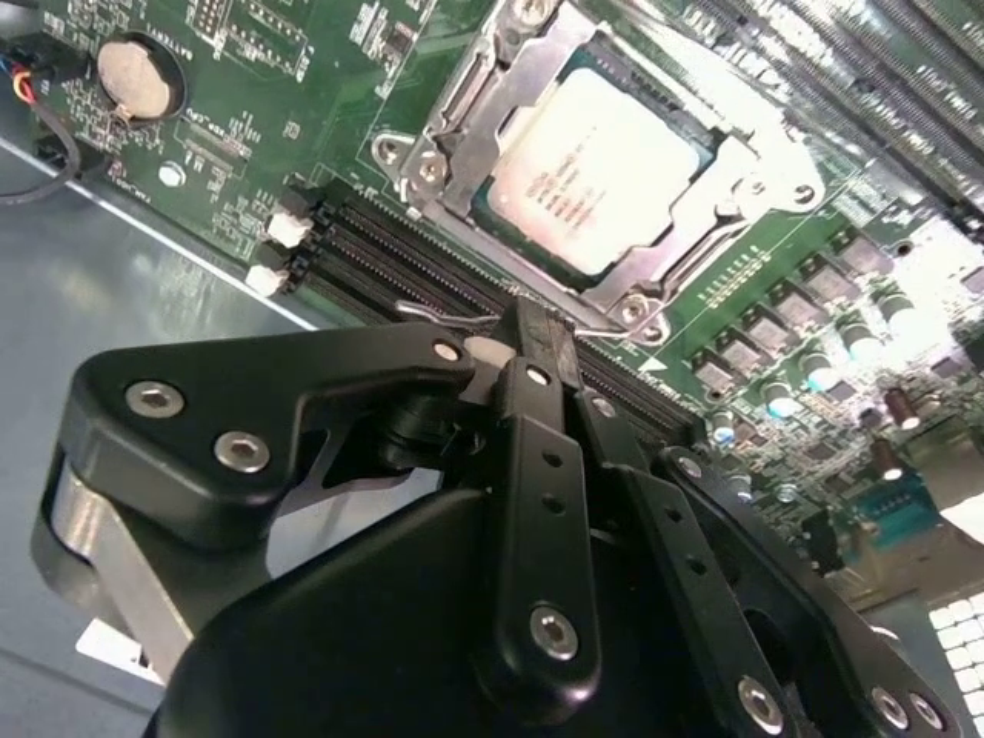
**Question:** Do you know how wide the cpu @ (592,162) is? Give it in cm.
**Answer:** 4.6

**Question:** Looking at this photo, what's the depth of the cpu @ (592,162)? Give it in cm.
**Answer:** 15.4

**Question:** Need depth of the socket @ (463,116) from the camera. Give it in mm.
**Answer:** 154

